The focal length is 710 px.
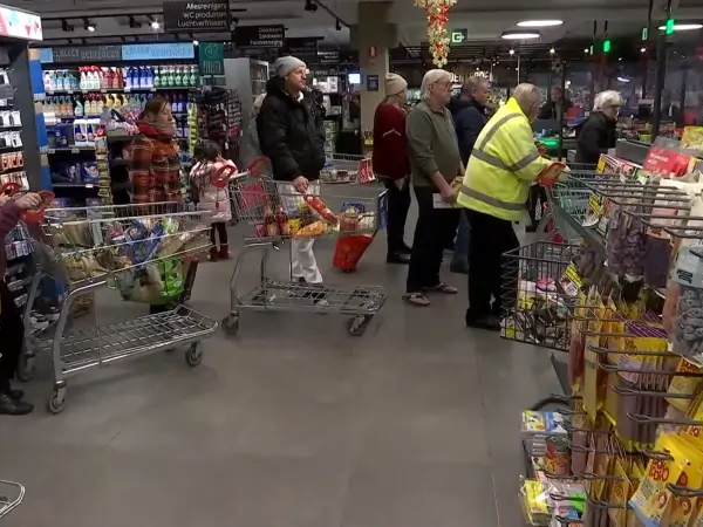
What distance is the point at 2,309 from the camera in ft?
13.0

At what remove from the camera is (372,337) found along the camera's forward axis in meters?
4.96

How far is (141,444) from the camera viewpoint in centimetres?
351

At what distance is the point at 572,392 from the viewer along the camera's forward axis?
8.50 feet

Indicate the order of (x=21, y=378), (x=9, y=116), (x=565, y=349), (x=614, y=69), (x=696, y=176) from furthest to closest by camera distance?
(x=614, y=69) > (x=9, y=116) > (x=21, y=378) > (x=565, y=349) > (x=696, y=176)

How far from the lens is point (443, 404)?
387cm

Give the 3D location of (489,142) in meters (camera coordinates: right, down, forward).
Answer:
(0.84, -0.74, 4.33)

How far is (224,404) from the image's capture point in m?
3.94

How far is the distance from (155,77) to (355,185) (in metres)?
4.59

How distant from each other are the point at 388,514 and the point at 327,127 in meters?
16.2

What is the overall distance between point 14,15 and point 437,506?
14.7 ft

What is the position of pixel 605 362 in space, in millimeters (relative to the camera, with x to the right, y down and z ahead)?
(692, 270, 1939)

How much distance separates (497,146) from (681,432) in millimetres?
3003

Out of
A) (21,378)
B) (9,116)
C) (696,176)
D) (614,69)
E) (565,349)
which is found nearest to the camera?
(696,176)

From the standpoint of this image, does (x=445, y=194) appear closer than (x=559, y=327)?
No

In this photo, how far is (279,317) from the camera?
17.9 ft

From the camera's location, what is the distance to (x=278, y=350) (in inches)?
187

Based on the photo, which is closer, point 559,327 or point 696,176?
point 696,176

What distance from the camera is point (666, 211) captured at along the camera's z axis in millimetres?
1842

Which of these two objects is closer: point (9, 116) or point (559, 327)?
point (559, 327)

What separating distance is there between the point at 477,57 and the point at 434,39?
15087 mm

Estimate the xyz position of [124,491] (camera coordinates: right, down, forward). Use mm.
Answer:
(-983, 988, 3095)

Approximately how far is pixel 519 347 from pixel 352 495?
2.05 metres
